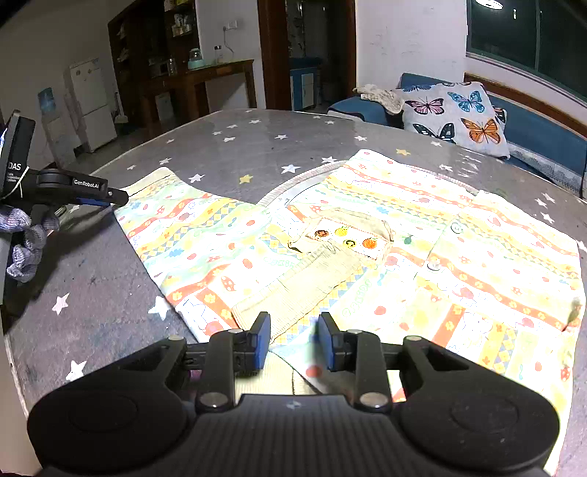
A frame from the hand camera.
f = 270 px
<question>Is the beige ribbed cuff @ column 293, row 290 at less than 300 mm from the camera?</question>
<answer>Yes.</answer>
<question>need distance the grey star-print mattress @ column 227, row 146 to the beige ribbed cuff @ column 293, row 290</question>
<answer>Around 344 mm.</answer>
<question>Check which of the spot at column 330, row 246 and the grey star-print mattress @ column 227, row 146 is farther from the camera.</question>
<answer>The grey star-print mattress @ column 227, row 146.</answer>
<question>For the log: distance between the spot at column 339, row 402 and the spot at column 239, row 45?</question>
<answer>Around 2753 mm.</answer>
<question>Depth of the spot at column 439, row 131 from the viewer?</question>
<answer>Around 1142 mm.</answer>
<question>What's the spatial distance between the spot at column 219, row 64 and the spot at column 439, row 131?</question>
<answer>Around 1726 mm.</answer>
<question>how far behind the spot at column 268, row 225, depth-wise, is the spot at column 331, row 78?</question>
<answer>Around 2830 mm.</answer>
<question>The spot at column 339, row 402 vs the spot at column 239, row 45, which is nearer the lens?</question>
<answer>The spot at column 339, row 402.</answer>
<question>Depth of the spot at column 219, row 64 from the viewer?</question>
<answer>Around 1758 mm.</answer>
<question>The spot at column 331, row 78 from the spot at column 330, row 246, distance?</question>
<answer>Around 3710 mm.</answer>
